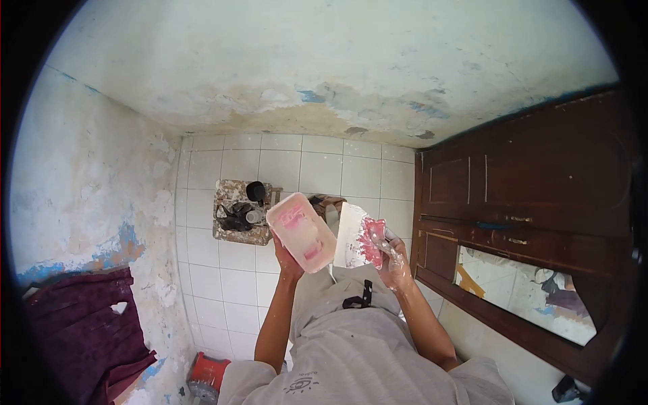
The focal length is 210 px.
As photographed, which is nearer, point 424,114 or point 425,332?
point 425,332

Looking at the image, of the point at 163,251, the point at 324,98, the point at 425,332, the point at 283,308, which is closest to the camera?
the point at 425,332

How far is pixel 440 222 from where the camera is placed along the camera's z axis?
3.971 ft

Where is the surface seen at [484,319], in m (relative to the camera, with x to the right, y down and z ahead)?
(0.813, 0.569, 0.741)

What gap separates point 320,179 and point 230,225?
785mm

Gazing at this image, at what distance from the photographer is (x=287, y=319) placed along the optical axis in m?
0.465

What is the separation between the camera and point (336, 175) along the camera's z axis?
4.899 feet

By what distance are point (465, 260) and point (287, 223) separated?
1.857 m

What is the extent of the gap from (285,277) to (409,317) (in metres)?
0.315

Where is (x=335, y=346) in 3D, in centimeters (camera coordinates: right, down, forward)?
(1.3, 26.2, 33.8)

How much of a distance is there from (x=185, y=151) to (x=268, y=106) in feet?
3.059

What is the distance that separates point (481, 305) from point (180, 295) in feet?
7.143

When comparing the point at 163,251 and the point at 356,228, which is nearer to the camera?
the point at 356,228

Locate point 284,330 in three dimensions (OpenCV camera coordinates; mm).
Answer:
(-108, 296, 443)

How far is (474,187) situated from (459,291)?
0.615m

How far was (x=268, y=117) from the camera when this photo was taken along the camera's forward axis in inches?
42.94

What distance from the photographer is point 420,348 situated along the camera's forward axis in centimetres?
35.7

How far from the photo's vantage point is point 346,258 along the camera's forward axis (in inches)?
14.98

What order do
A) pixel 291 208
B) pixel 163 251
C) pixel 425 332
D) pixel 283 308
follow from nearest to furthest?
pixel 425 332
pixel 283 308
pixel 291 208
pixel 163 251

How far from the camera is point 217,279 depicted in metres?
1.407

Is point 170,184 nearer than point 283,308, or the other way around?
point 283,308

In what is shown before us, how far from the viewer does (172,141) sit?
3.922 ft

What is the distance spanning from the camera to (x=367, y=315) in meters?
0.431
